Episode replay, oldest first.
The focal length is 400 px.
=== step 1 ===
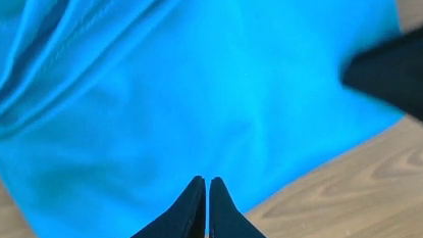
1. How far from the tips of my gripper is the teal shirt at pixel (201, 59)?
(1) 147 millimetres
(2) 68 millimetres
2
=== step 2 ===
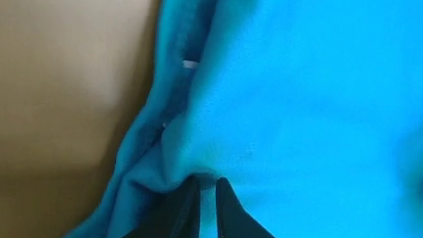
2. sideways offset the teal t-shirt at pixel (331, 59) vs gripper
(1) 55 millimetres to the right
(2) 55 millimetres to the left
1
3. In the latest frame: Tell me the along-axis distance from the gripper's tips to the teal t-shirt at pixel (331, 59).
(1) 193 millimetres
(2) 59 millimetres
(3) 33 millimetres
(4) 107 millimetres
2
